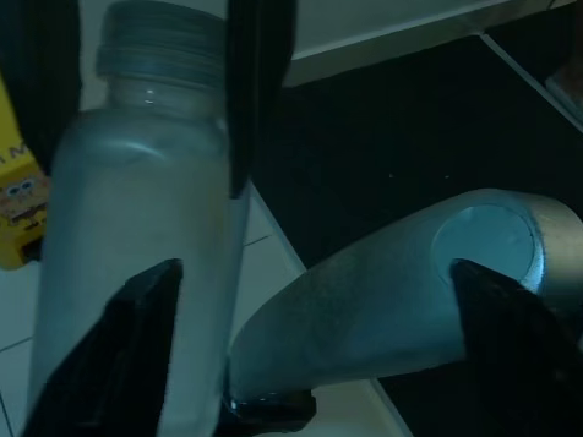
The distance between the lens and the spot at (276, 355) is 366 millimeters.
The distance between the lens and the spot at (257, 93) is 108 millimeters.
The distance between the lens and the spot at (564, 242) is 244 millimeters.
The distance between the lens and the spot at (156, 340) is 88 millimeters.
